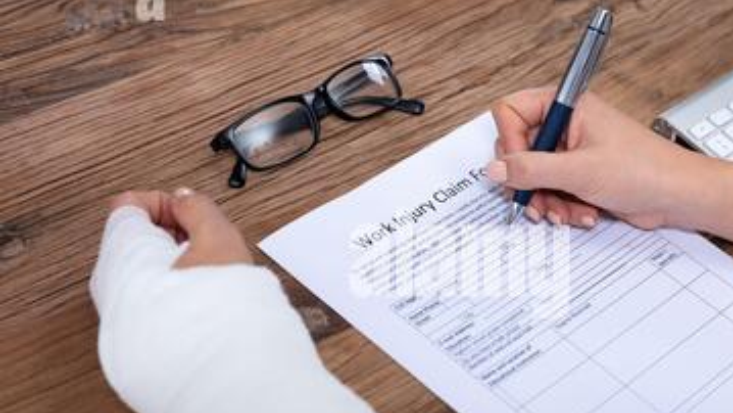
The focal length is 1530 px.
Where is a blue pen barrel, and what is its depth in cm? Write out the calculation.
Location: (548, 140)
Edges: (519, 203), (564, 105)
Apparent span = √((564 - 519)² + (203 - 105)²) = 108 px
Actual span ≈ 6.1 cm
Distance = focal length × actual span / apparent span = 1530 × 6.1 / 108 = 86.4 cm
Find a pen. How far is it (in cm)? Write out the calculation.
Location: (568, 95)
Edges: (509, 223), (607, 11)
Apparent span = √((607 - 509)² + (223 - 11)²) = 234 px
Actual span ≈ 13.1 cm
Distance = focal length × actual span / apparent span = 1530 × 13.1 / 234 = 85.7 cm
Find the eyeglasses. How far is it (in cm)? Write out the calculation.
Location: (305, 115)
Edges: (215, 150), (395, 78)
Apparent span = √((395 - 215)² + (150 - 78)²) = 194 px
Actual span ≈ 11.6 cm
Distance = focal length × actual span / apparent span = 1530 × 11.6 / 194 = 91.5 cm
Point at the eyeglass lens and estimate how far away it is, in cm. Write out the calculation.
Location: (274, 133)
Edges: (239, 150), (311, 119)
Apparent span = √((311 - 239)² + (150 - 119)²) = 78 px
Actual span ≈ 4.6 cm
Distance = focal length × actual span / apparent span = 1530 × 4.6 / 78 = 90.2 cm
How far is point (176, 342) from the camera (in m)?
0.74
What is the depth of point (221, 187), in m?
0.88
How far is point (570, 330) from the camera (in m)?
0.82
